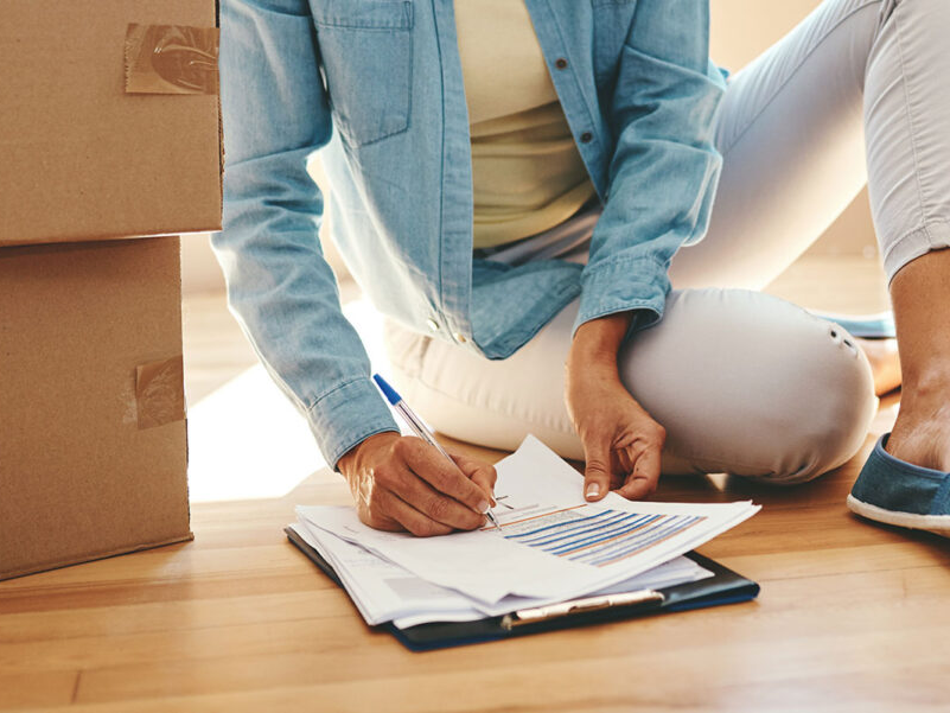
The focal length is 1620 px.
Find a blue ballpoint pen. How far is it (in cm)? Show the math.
Pixel: (421, 428)
Edge pixels: (375, 374), (499, 526)
Size in the image = sqrt((499 - 375)^2 + (526 - 374)^2) = 196 px
Physical size ≈ 15.6 cm
Depth = focal length * physical size / size in the image = 1620 * 15.6 / 196 = 128.9 cm
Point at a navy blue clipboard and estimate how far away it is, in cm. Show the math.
Pixel: (497, 630)
Edge pixels: (293, 546), (759, 590)
Size in the image = sqrt((759 - 293)^2 + (590 - 546)^2) = 468 px
Physical size ≈ 30.8 cm
Depth = focal length * physical size / size in the image = 1620 * 30.8 / 468 = 106.6 cm
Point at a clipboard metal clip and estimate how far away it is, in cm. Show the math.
Pixel: (579, 608)
Edge pixels: (501, 621), (663, 594)
Size in the image = sqrt((663 - 501)^2 + (621 - 594)^2) = 164 px
Physical size ≈ 10.4 cm
Depth = focal length * physical size / size in the image = 1620 * 10.4 / 164 = 102.7 cm
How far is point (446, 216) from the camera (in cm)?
138.6
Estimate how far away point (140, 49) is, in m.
1.132
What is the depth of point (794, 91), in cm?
151.7
